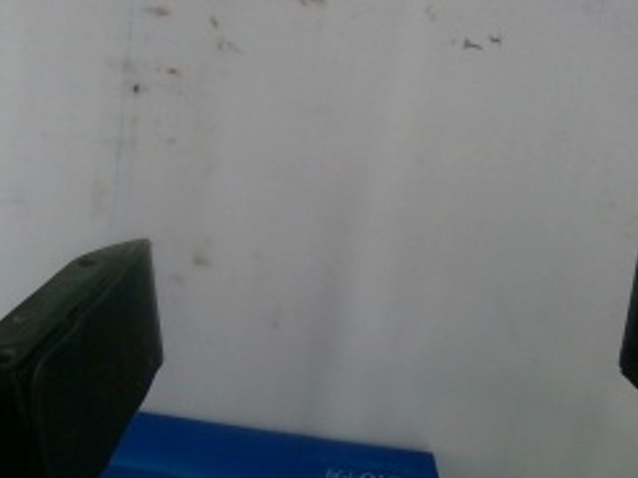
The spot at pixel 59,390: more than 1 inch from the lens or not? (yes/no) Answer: yes
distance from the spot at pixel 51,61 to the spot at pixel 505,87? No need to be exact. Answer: Looks like 7 inches.
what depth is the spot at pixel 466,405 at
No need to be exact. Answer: About 10 inches from the camera.
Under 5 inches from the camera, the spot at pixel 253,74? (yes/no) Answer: no
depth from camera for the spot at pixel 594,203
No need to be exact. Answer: About 9 inches from the camera.
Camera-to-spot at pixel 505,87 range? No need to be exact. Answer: About 9 inches.
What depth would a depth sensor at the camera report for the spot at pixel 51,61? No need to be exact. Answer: Depth: 9 inches.
